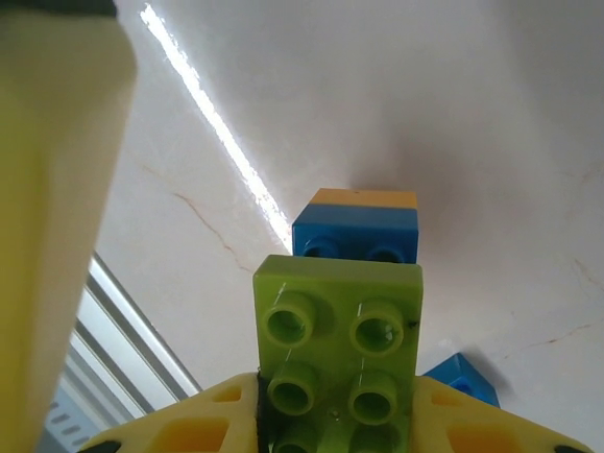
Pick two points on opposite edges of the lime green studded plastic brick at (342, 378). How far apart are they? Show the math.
Physical span: about 2.9 cm
Edge pixels: (264, 378), (412, 378)
Span in pixels = 412 - 264 = 148 px
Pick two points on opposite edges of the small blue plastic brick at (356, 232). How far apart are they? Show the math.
Physical span: about 3.1 cm
Edge pixels: (293, 228), (417, 236)
Span in pixels = sqrt((417 - 293)^2 + (236 - 228)^2) = 124 px
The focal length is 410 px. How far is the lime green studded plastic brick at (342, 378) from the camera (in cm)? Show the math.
Depth = focal length * physical span / span in pixels = 410 * 2.9 / 148 = 8.0 cm
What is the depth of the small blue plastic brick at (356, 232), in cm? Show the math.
Depth = focal length * physical span / span in pixels = 410 * 3.1 / 124 = 10.2 cm
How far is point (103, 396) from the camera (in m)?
0.265
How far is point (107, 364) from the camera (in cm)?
25.6
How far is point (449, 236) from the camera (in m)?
0.190
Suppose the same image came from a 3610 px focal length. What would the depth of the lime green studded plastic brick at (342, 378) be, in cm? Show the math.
Depth = focal length * physical span / span in pixels = 3610 * 2.9 / 148 = 70.7 cm
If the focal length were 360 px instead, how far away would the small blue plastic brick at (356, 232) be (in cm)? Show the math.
Depth = focal length * physical span / span in pixels = 360 * 3.1 / 124 = 9.0 cm
